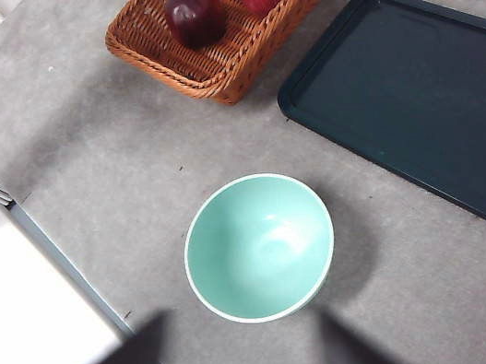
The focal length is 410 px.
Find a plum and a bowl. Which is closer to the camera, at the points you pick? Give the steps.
Plum: at (196, 20), depth ≈ 44.3 cm
Bowl: at (259, 247), depth ≈ 36.4 cm
Compare the depths: 36.4 < 44.3
Closer: bowl
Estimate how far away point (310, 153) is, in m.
0.392
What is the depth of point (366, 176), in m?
0.363
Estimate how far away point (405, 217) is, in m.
0.339
